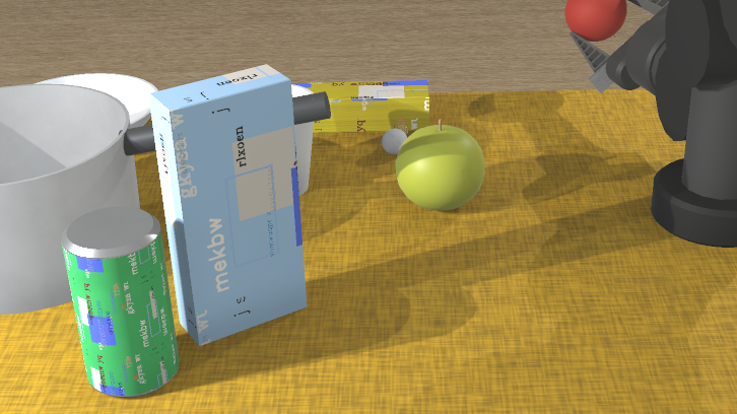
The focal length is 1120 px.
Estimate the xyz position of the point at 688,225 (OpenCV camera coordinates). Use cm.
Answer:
(26.7, 1.6, 93.5)

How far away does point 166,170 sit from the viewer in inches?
30.75

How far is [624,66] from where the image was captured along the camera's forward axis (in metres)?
1.09

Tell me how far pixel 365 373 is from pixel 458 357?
6.9 cm

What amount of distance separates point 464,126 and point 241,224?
41.2 cm

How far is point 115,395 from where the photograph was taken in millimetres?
779

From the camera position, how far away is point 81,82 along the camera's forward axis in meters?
1.22

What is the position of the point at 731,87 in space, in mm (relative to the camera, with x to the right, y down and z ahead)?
(288, -95, 888)

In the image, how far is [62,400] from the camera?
784mm

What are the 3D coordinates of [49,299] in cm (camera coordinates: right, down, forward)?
(-25.4, 7.4, 88.4)

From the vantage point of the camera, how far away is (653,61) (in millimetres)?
1042

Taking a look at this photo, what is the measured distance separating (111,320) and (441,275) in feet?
0.93

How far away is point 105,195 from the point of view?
884 millimetres

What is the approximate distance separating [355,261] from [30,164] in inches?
12.87

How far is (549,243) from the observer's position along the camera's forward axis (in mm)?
950

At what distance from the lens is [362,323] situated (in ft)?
2.81

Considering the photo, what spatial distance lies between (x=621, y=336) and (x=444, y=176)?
0.22 metres
